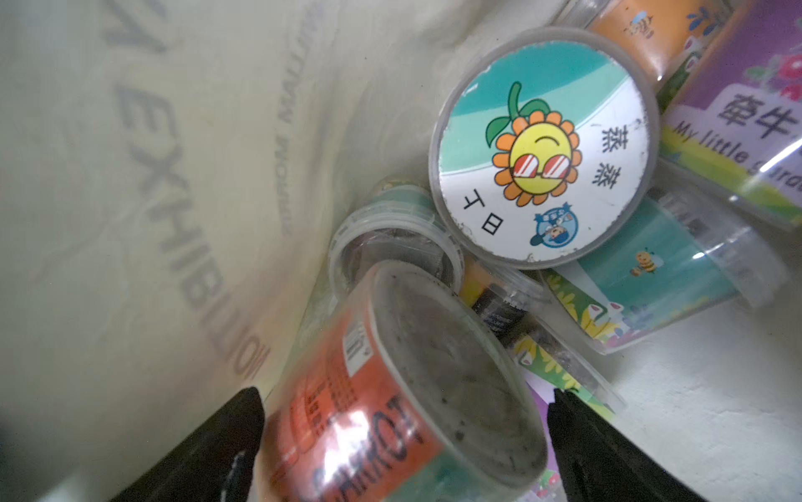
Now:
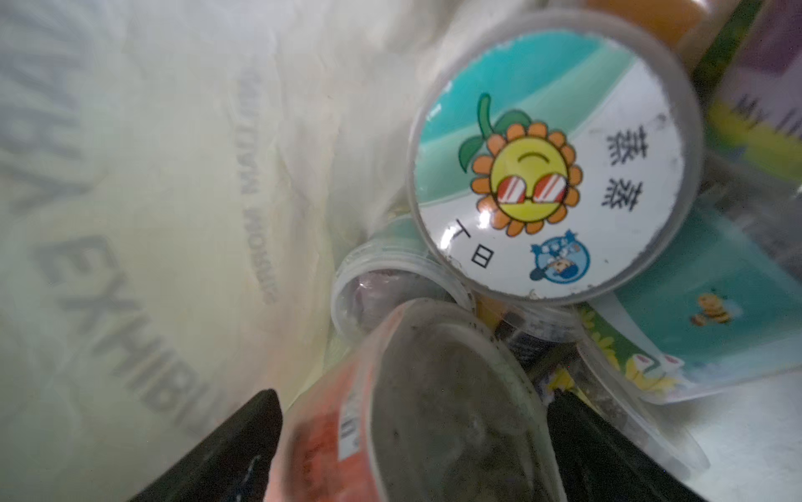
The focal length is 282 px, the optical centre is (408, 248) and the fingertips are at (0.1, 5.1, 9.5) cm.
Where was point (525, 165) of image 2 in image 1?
[540, 145]
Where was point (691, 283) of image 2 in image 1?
[634, 244]
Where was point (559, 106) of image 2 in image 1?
[573, 101]
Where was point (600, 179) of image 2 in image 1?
[593, 163]
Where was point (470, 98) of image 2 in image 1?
[504, 83]
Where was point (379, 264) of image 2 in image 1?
[387, 223]
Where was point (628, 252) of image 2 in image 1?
[605, 221]
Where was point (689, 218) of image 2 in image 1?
[643, 197]
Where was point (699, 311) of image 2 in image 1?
[636, 264]
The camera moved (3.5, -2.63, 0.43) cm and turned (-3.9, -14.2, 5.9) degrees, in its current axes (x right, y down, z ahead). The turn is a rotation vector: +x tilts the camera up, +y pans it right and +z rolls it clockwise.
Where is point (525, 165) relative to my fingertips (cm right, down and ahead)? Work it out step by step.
In image 1: (540, 145)
Lens distortion: small
Without the rotation = (540, 145) rotated by (3.9, 14.2, -5.9) degrees = (629, 83)
Disparity in x = 629 - 525 = 104 px
Pixels from centre = 629 - 408 = 221 px
Depth = (focal length × move right - pixels from centre × move ahead) / disparity = (282 × 3.5 - 221 × 0.43) / 104 = (987 - 95.03) / 104 = 891.97 / 104 = 8.6 cm
Right of the camera = (x - centre x) × depth / focal length = (525 - 408) × 8.6 / 282 = 3.6 cm
Down from the camera = (y - centre y) × depth / focal length = (165 - 248) × 8.6 / 282 = -2.5 cm
Offset = (right, down, depth) - fingertips = (3.6, -2.5, 8.6) - (0.1, 5.1, 9.5) = (3.5, -7.6, -0.9) cm
Between the fingers? no
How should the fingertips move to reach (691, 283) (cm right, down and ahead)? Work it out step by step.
In image 1: (634, 244)
Lens distortion: small
Without the rotation = (634, 244) rotated by (3.9, 14.2, -5.9) degrees = (780, 186)
Disparity in y = 186 - 283 = -97 px
Pixels from centre = 186 - 248 = -62 px
Depth = (focal length × move down - pixels from centre × move ahead) / disparity = (282 × (-2.63) - (-62) × 0.43) / (-97) = (-741.66 - (-26.66)) / (-97) = -715 / (-97) = 7.4 cm
Right of the camera = (x - centre x) × depth / focal length = (691 - 408) × 7.4 / 282 = 7.4 cm
Down from the camera = (y - centre y) × depth / focal length = (283 - 248) × 7.4 / 282 = 0.9 cm
Offset = (right, down, depth) - fingertips = (7.4, 0.9, 7.4) - (0.1, 5.1, 9.5) = (7.3, -4.2, -2.1) cm
Between the fingers? no
